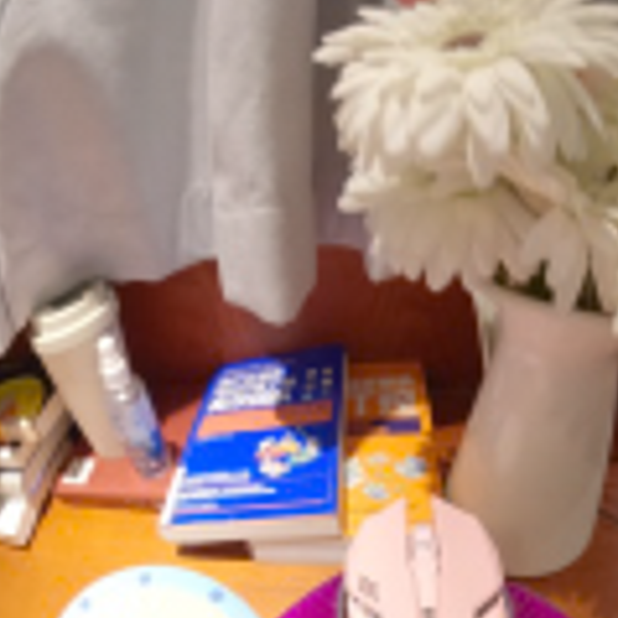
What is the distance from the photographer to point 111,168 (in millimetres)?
324

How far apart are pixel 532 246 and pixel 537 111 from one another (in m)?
0.054

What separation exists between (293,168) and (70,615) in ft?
1.240

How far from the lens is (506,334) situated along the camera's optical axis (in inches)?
9.27

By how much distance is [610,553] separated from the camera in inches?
10.29

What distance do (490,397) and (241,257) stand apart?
174mm

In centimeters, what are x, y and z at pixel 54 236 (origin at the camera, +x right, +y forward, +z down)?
(-21.4, 32.7, -7.1)

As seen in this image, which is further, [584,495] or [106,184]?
[106,184]

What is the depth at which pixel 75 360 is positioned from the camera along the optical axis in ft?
1.153

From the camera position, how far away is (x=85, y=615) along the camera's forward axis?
278 mm

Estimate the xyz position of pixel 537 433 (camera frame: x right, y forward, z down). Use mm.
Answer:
(130, 231, 69)

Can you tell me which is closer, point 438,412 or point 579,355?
point 579,355

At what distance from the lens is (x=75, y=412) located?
0.388 meters

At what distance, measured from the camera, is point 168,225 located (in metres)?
0.385

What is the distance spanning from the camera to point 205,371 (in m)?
0.500

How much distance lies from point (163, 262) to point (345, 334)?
0.196 meters

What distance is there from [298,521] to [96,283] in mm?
269

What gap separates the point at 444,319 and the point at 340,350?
0.109m

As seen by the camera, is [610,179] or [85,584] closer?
[610,179]

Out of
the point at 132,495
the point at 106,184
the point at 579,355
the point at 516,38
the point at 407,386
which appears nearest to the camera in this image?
the point at 516,38

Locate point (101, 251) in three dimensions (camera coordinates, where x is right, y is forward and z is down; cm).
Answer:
(-18.3, 36.5, -5.8)

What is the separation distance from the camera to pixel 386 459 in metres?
0.346

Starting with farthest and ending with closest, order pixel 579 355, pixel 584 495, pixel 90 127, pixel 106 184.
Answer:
1. pixel 106 184
2. pixel 90 127
3. pixel 584 495
4. pixel 579 355
